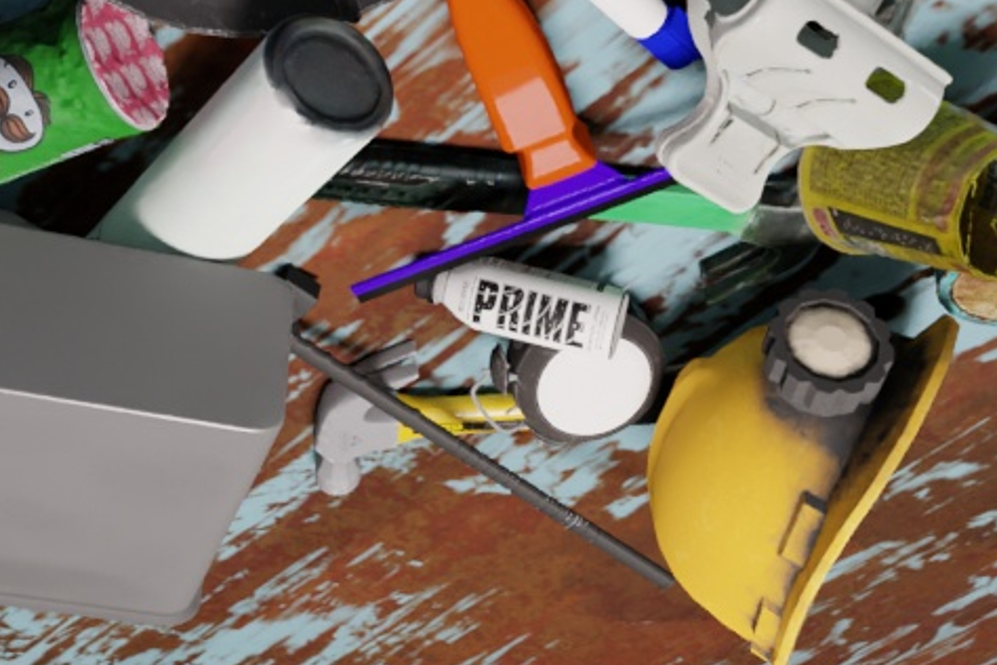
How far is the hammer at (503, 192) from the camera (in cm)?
102.2
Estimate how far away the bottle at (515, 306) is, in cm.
106.5
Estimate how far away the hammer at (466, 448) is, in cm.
114.2
